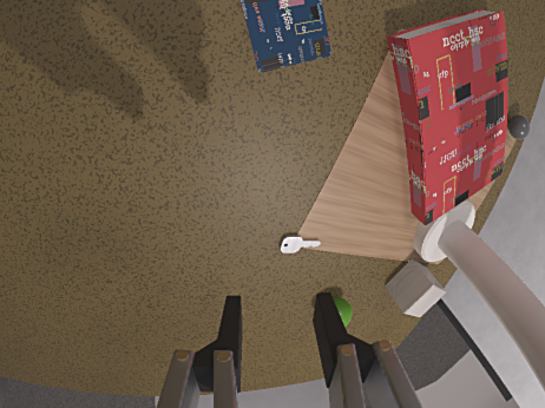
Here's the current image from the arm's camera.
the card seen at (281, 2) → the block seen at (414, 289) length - 33.2 centimetres
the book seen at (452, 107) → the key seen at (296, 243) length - 18.3 centimetres
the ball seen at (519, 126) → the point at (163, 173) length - 37.5 centimetres
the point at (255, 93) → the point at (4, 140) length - 19.0 centimetres
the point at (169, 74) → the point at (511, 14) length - 34.4 centimetres
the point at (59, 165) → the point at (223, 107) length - 12.8 centimetres
